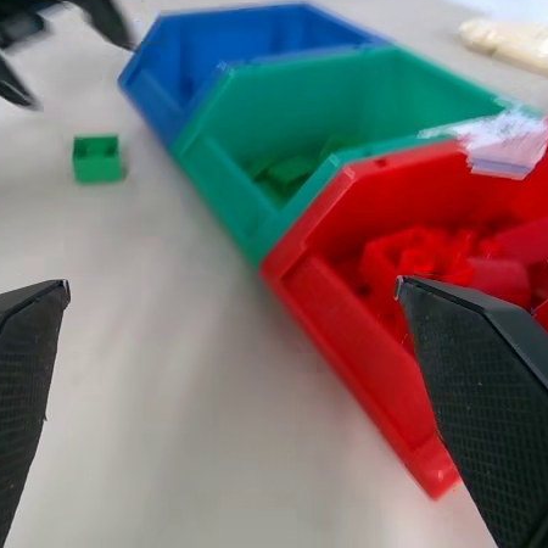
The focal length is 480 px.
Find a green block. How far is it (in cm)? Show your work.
Position in the image: (95, 152)
Opposite edges: (73, 161), (120, 158)
Size in the image = sqrt((120 - 73)**2 + (161 - 158)**2) = 47 px
Physical size ~ 3.1 cm
Depth = focal length * physical size / size in the image = 480 * 3.1 / 47 = 31.7 cm
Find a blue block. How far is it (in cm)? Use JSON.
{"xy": [188, 48], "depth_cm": 38.1}
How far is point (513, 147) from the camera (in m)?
0.25
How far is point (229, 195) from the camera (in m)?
0.26
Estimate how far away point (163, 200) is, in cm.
32.1
